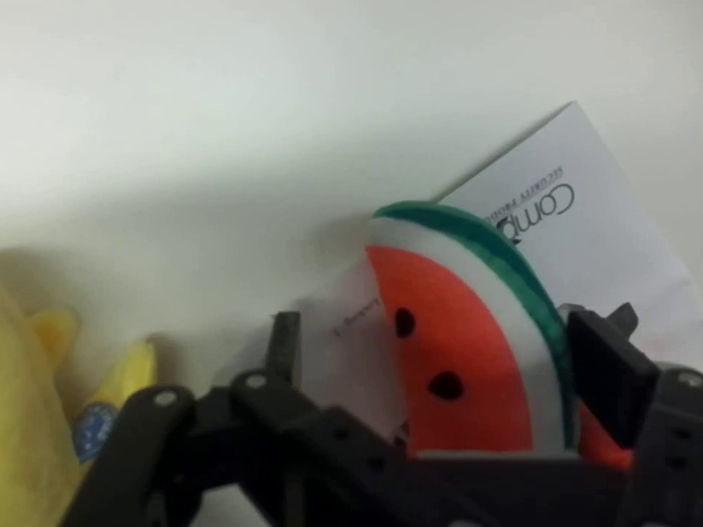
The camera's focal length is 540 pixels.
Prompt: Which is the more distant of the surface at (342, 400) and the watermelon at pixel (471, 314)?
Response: the surface at (342, 400)

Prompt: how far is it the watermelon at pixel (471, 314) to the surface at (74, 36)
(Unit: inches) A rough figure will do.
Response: 5 inches

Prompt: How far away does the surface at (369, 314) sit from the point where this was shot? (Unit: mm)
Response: 182 millimeters

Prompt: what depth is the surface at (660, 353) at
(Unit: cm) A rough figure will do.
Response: 21 centimeters

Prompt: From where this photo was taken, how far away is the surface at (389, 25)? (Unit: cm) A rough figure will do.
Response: 17 centimeters

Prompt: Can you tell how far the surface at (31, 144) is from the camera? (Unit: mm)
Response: 152 millimeters

